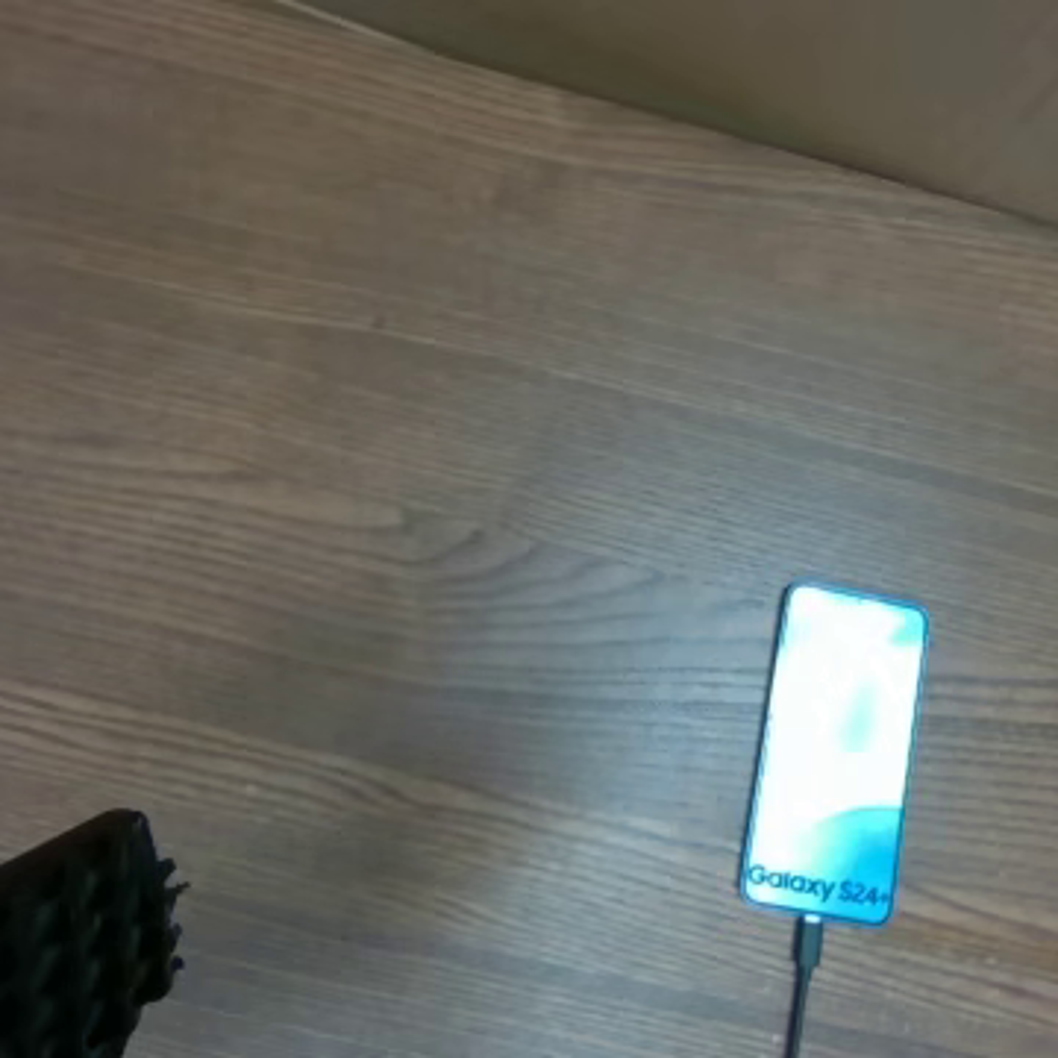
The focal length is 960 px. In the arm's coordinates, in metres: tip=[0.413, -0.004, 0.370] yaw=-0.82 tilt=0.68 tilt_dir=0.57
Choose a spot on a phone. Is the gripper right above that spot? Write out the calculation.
Phone: pixel (853, 636)
Spot straight below the gripper: (507, 762)
Offset right in the image ≈ 0.173 m
Offset up in the image ≈ 0.064 m
Image right, in the arm's axes = (cos(yaw), sin(yaw)) = (cos(-0.82), sin(-0.82)) = (0.682, -0.731)
Image up, in the arm's axes = (-sin(yaw), cos(yaw)) = (0.731, 0.682)
Move = offset right × image right + offset up × image up = 0.173 × (0.682, -0.731) + 0.064 × (0.731, 0.682) = (0.165, -0.083) m
New position = tip + move = (0.413, -0.004) + (0.165, -0.083) = (0.578, -0.087) m
Length of the move = √(0.165² + (-0.083)²) = 0.185 m
Lined up (within 0.02 m)? 0.185 ≥ 0.02, so no
